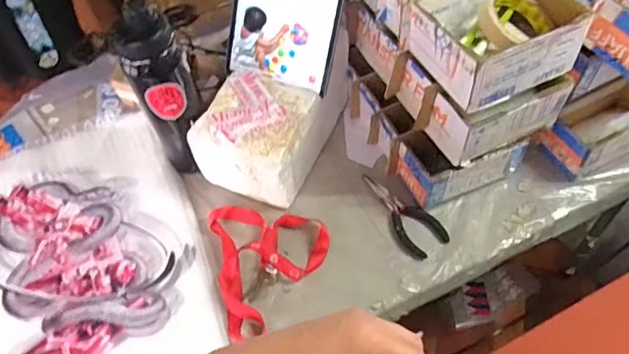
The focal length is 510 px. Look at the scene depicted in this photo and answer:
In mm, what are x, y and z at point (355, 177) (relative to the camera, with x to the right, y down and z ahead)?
(60, 1, 752)

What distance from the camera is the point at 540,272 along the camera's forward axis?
1379 mm

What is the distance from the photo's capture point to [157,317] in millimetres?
642

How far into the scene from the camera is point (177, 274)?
679mm

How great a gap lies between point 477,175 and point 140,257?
1.547 ft

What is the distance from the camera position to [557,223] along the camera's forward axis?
0.686 m

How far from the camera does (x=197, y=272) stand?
2.225 feet

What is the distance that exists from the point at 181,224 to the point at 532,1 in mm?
541

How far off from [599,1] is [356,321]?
1.671ft

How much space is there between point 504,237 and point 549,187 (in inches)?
4.32

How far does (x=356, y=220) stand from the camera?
0.699 meters

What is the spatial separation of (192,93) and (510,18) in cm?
42.8

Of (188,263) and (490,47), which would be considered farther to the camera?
(188,263)

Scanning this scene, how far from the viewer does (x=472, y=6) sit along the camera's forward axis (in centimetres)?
63.4

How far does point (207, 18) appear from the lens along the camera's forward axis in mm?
1083

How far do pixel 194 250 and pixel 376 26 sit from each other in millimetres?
399

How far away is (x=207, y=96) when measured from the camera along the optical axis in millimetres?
763

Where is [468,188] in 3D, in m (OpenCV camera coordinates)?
(0.214, 0.016, 0.708)

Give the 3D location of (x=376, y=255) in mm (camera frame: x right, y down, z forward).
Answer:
(80, 101, 660)

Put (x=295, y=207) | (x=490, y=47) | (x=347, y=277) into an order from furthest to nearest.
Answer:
(x=295, y=207), (x=347, y=277), (x=490, y=47)

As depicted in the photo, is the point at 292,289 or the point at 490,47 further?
the point at 292,289

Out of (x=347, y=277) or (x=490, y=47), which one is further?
(x=347, y=277)

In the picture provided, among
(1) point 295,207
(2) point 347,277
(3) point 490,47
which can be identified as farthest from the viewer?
(1) point 295,207
